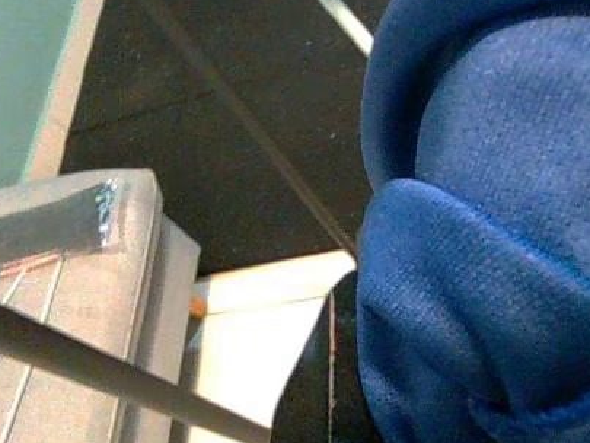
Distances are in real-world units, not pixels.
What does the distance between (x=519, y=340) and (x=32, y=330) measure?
0.240m

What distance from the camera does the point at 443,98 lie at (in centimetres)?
7.0

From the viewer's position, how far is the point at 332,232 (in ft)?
2.448

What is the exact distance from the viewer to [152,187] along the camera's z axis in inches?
30.97

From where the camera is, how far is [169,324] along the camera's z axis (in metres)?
0.798

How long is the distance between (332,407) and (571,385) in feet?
0.088

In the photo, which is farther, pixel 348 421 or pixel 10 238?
pixel 10 238

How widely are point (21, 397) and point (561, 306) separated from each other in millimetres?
755

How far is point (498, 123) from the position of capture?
6.3 centimetres

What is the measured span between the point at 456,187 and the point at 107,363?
0.262 metres

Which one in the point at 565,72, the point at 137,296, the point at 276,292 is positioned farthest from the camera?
the point at 276,292

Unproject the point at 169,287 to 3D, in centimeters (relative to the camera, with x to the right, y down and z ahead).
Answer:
(-16.6, 8.8, 80.8)

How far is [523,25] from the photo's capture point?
64mm

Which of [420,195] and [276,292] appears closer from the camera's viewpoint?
[420,195]

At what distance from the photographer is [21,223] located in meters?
0.819

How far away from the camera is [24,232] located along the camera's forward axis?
2.656 ft

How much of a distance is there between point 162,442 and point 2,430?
19.2 centimetres

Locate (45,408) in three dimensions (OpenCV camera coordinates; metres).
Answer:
(-0.277, 0.209, 0.685)

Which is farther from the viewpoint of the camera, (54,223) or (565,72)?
(54,223)

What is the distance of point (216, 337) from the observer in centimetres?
103.9

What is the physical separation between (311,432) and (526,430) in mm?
24

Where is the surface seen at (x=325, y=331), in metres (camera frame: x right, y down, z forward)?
(0.004, 0.015, 0.082)

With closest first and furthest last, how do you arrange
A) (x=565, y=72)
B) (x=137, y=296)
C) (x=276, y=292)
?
(x=565, y=72), (x=137, y=296), (x=276, y=292)
